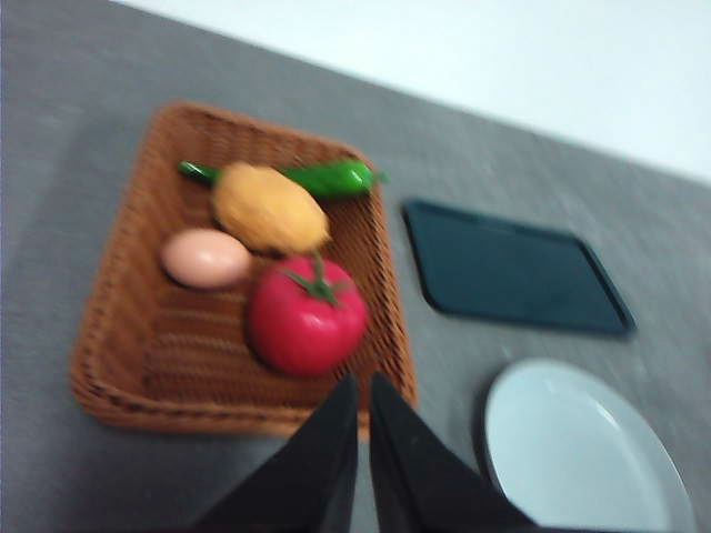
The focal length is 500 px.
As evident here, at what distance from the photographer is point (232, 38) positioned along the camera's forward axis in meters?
0.68

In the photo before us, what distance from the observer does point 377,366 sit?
34.6 centimetres

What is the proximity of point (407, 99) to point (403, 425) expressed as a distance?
726 millimetres

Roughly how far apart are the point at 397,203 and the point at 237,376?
0.970 ft

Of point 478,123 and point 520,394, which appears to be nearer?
point 520,394

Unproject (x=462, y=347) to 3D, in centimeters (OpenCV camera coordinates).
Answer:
(9.0, 7.3, 45.8)

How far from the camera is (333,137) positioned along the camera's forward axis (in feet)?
1.99

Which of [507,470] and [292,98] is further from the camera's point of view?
[292,98]

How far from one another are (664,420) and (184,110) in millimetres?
533

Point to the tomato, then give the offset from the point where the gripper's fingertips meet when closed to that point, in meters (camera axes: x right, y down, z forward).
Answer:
(306, 321), offset (-0.036, 0.004, 0.184)

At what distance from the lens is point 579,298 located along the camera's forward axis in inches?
22.78

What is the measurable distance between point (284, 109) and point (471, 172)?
0.857ft

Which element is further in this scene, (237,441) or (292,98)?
(292,98)

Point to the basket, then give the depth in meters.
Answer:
(117, 365), 0.285 meters

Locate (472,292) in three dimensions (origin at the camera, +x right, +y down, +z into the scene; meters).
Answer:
(0.110, 0.026, 0.508)

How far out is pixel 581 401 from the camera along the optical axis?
1.514 feet

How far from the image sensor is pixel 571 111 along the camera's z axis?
85.8 cm

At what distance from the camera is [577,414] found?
451 millimetres

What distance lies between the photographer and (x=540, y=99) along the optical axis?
831 millimetres
